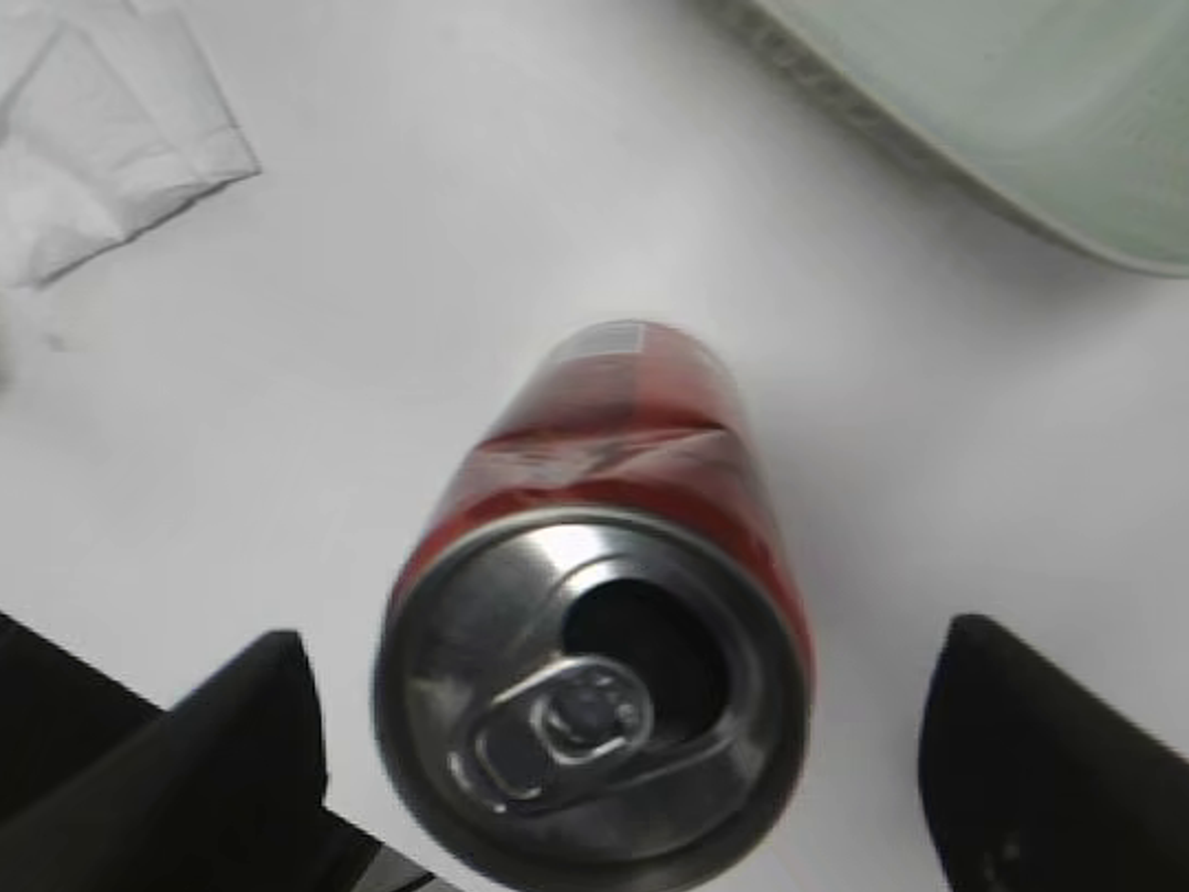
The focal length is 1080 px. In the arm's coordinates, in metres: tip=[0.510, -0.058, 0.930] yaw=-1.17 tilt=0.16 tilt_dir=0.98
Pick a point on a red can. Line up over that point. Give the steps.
Red can: pixel (595, 666)
Where the gripper would land: (628, 699)
Error right in the picture ≈ -0.004 m
Error up in the picture ≈ 0.004 m
Picture right, in the arm's axes = (cos(yaw), sin(yaw)) = (cos(-1.17), sin(-1.17)) = (0.390, -0.921)
Picture up, in the arm's axes = (-sin(yaw), cos(yaw)) = (0.921, 0.390)
Move = error right × picture right + error up × picture up = -0.004 × (0.390, -0.921) + 0.004 × (0.921, 0.390) = (0.002, 0.005) m
New position = tip + move = (0.510, -0.058) + (0.002, 0.005) = (0.512, -0.053) m
Distance to move = √(0.002² + 0.005²) = 0.005 m
Already lined up (within 0.02 m)? 0.005 < 0.02, so yes
